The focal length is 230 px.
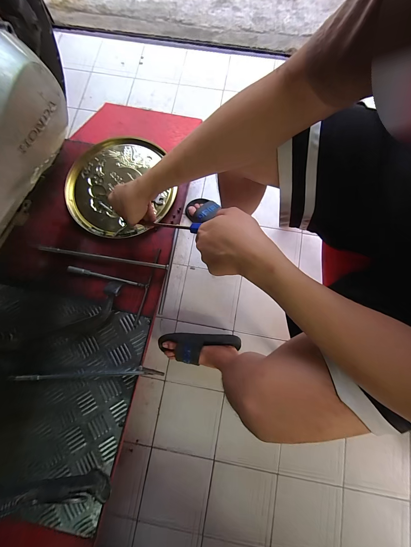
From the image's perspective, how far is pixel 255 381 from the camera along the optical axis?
11.24 inches

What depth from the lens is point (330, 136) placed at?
367 millimetres

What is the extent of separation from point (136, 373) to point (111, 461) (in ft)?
0.549

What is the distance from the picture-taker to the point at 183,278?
0.859m

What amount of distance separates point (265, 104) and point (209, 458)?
0.918 metres

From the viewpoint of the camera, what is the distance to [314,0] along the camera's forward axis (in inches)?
46.59

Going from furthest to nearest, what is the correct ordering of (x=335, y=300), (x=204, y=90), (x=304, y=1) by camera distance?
(x=304, y=1) > (x=204, y=90) > (x=335, y=300)

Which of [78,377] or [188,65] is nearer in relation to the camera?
[78,377]

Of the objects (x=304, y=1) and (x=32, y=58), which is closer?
(x=32, y=58)

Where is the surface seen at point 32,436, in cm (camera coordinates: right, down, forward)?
(-33.5, 31.6, 45.4)

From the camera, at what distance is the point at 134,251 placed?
0.533 m

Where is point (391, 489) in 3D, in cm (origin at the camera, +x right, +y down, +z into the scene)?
(56.4, 65.3, 71.0)

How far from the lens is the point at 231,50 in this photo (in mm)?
1070

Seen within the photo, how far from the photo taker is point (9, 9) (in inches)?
12.50

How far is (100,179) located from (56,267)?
234mm

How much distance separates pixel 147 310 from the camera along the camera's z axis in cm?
50.7

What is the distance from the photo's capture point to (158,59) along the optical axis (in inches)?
41.78

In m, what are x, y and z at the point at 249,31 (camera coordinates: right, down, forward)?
(0.216, -1.191, 1.151)

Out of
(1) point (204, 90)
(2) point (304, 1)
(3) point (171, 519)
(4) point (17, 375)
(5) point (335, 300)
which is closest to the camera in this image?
(5) point (335, 300)

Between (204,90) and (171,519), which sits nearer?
(171,519)

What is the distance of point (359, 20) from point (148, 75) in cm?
113.3

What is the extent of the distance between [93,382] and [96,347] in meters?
0.068

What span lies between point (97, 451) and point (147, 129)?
1.026 metres
